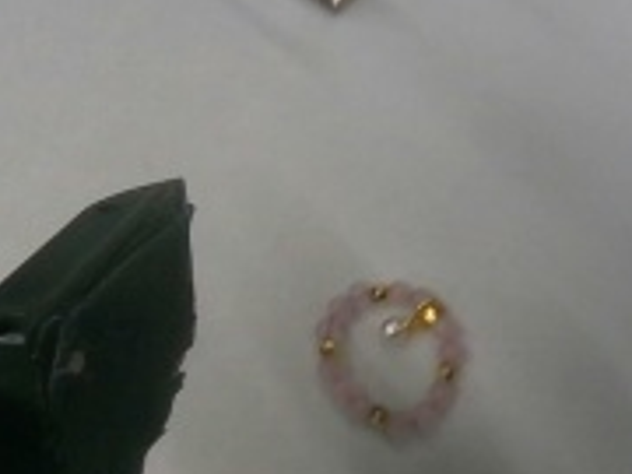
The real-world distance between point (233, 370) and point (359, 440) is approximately 2.7 cm.
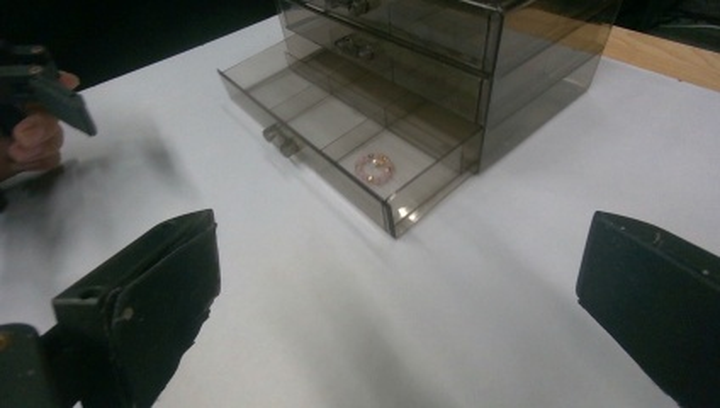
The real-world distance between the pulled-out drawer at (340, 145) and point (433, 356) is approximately 16.1 cm.
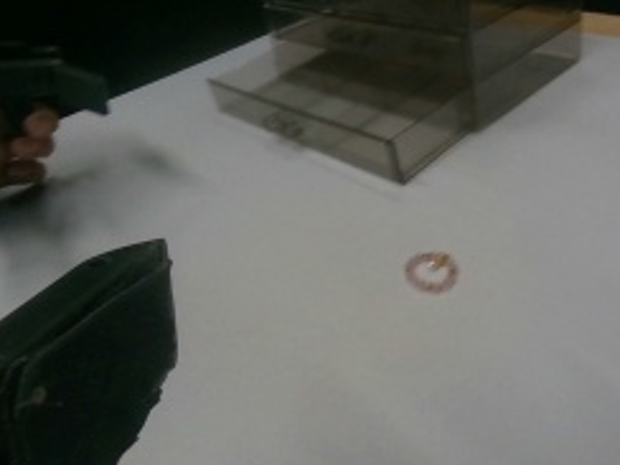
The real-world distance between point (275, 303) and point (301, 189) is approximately 10.3 cm.
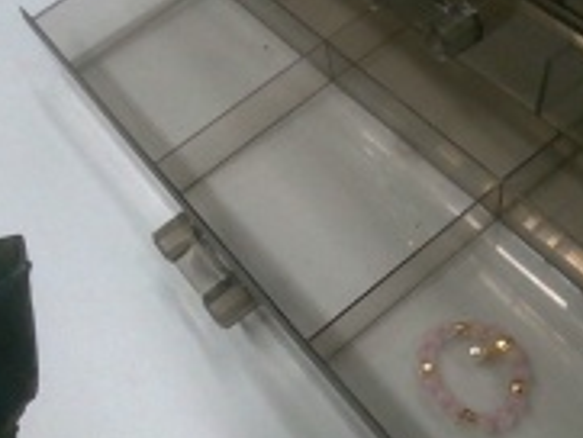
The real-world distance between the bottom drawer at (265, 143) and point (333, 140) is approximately 2.1 cm.
